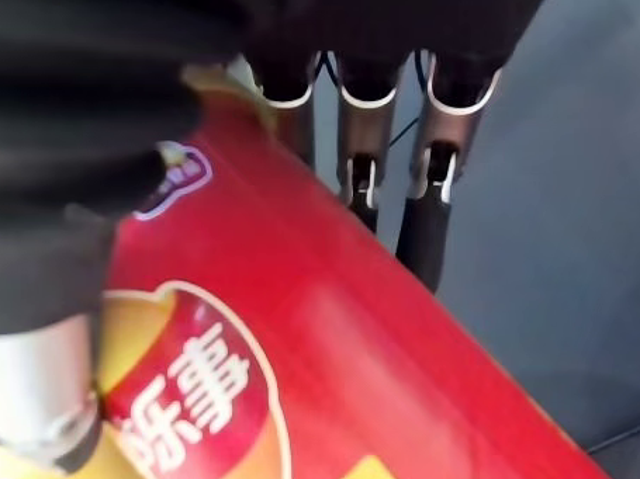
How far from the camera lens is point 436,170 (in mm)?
118

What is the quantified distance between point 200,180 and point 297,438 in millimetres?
49

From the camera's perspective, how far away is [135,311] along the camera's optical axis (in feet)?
0.255

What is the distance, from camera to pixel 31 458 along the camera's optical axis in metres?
0.071

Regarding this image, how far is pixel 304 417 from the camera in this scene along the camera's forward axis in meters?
0.069

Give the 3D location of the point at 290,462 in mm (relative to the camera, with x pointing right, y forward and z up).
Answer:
(-5, 67, -35)

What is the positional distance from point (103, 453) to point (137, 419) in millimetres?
45

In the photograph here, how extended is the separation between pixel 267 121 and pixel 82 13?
2.40 inches

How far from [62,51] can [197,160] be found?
0.041 metres

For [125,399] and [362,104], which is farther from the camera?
[362,104]

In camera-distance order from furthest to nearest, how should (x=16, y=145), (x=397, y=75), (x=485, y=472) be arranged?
(x=397, y=75), (x=485, y=472), (x=16, y=145)

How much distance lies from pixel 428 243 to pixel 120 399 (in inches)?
3.30

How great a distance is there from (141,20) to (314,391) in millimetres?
55

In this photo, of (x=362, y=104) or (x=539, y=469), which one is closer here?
(x=539, y=469)

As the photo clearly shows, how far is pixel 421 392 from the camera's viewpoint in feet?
0.234

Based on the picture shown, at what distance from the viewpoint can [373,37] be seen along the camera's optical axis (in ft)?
0.247

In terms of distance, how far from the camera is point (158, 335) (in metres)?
0.076

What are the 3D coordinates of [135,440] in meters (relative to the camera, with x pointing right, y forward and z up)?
(-0.032, 0.076, -0.035)

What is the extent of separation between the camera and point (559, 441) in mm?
76

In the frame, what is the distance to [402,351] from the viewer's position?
0.244 ft

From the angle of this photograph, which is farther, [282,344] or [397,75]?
[397,75]

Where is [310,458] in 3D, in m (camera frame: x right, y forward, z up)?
(-0.002, 0.067, -0.034)

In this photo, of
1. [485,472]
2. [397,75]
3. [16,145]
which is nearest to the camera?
[16,145]
